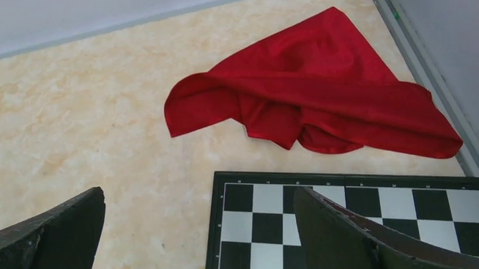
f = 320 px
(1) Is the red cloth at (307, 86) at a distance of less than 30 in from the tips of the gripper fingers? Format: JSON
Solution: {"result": true}
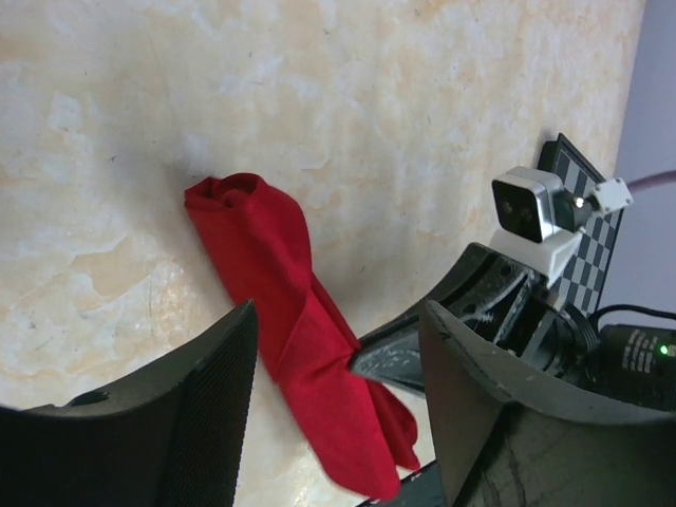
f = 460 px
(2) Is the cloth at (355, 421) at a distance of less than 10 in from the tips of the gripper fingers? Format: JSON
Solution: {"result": true}
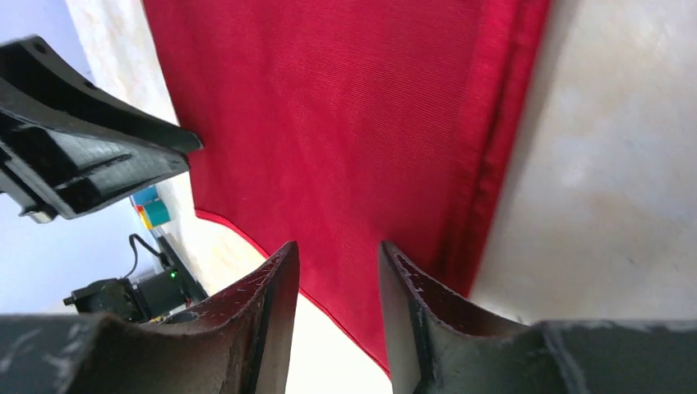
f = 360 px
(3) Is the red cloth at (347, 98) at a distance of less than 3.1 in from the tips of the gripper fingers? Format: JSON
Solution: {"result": true}
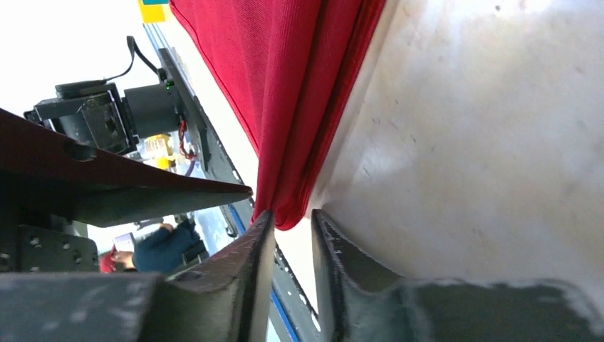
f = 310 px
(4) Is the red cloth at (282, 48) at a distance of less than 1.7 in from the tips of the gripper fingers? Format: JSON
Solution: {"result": false}
